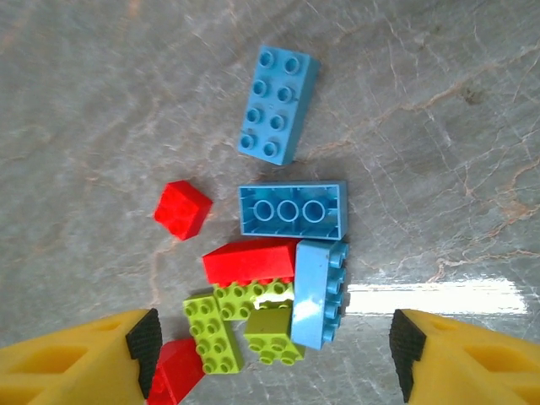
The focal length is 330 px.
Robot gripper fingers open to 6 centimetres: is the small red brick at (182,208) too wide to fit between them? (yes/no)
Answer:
No
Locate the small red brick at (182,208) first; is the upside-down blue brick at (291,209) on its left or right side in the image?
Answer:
Right
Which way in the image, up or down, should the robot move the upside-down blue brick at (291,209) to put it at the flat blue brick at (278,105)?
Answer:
Up
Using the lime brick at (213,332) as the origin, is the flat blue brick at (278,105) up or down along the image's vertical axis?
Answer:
Up
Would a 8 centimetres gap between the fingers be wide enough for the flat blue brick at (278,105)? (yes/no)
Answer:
Yes
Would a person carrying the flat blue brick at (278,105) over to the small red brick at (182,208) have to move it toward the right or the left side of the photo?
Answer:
Left
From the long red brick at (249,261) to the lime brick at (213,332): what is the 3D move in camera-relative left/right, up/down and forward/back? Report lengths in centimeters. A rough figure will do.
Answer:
3 centimetres to the left, then 6 centimetres down, then 5 centimetres forward
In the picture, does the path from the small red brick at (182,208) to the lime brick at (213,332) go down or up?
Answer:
Down
